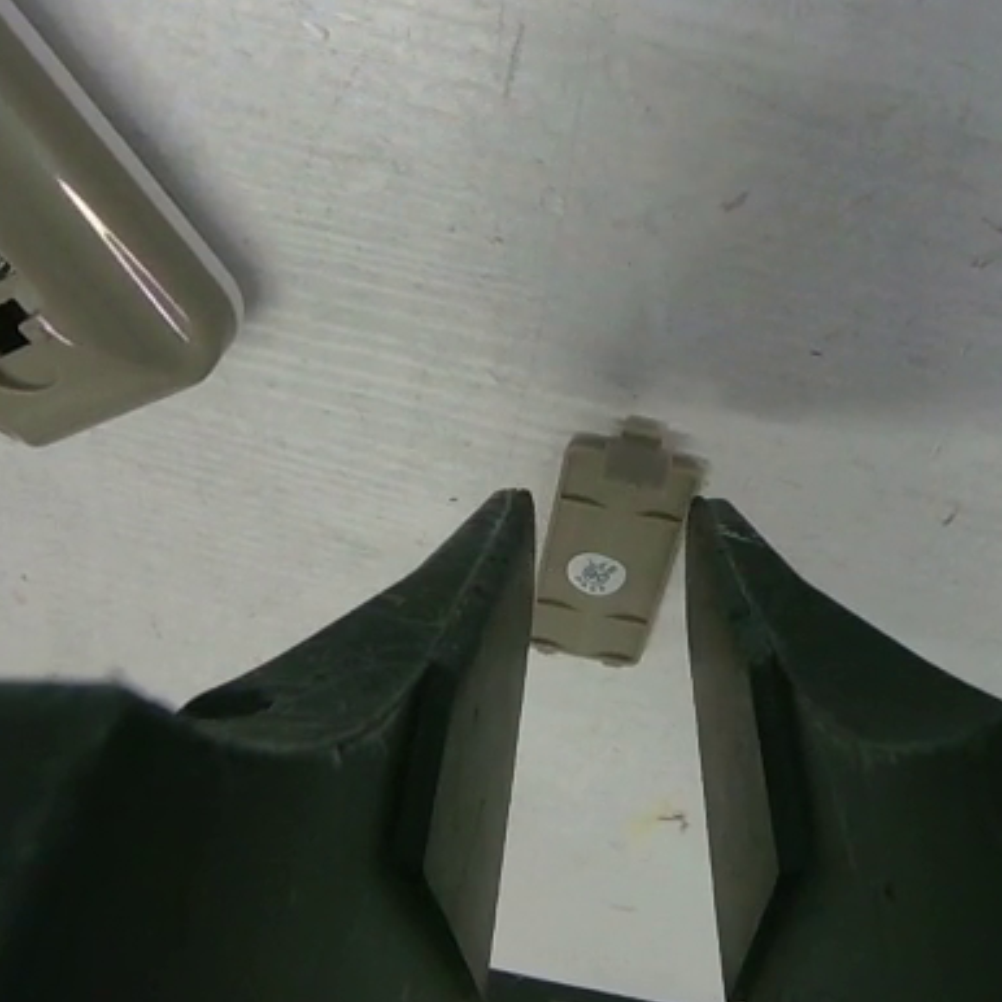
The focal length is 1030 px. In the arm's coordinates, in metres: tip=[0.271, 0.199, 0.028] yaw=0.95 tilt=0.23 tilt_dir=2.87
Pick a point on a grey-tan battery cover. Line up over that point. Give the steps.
Grey-tan battery cover: at (626, 489)
Where the gripper would land: (619, 407)
Error right in the picture: about 0.002 m
Error up in the picture: about -0.016 m
Picture right, in the arm's axes = (cos(yaw), sin(yaw)) = (cos(0.95), sin(0.95)) = (0.582, 0.813)
Picture up, in the arm's axes = (-sin(yaw), cos(yaw)) = (-0.813, 0.582)
Move = error right * picture right + error up * picture up = 0.002 * (0.582, 0.813) + (-0.016) * (-0.813, 0.582) = (0.014, -0.008) m
Goal = tip + move = (0.271, 0.199) + (0.014, -0.008) = (0.285, 0.191) m
Distance to move = sqrt(0.014^2 + (-0.008)^2) = 0.016 m
Lined up already (within 0.02 m)? 0.016 < 0.02, so yes
